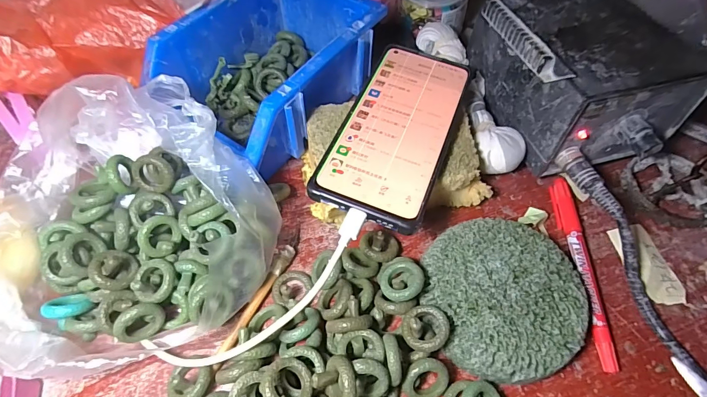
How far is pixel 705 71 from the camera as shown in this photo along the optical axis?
24.5cm

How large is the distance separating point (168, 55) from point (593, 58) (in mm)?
305

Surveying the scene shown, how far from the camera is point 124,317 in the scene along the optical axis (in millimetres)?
219

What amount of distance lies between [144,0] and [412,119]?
22.5 centimetres

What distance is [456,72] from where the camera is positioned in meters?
0.304

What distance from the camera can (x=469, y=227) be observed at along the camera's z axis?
263 millimetres

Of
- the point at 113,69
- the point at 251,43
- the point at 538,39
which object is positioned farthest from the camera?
the point at 251,43

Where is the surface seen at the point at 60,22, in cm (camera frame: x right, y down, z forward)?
(-21.1, -12.7, 27.3)

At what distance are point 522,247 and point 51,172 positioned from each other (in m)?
0.338

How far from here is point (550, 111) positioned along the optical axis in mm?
264

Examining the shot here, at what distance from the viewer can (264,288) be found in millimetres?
253

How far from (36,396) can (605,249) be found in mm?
382

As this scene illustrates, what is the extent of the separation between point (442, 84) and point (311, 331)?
0.675 ft

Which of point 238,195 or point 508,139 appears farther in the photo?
point 508,139

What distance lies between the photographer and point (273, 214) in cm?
25.4

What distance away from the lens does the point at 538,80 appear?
269mm

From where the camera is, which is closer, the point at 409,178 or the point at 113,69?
the point at 409,178

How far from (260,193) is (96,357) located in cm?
12.6

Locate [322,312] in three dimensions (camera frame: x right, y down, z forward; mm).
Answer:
(-19, 73, 240)

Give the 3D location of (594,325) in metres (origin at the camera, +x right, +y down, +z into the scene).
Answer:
(0.156, 0.082, 0.244)

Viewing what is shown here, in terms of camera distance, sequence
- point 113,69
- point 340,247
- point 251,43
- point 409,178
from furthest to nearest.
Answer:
point 251,43 > point 113,69 > point 409,178 > point 340,247

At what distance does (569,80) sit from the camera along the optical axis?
244mm
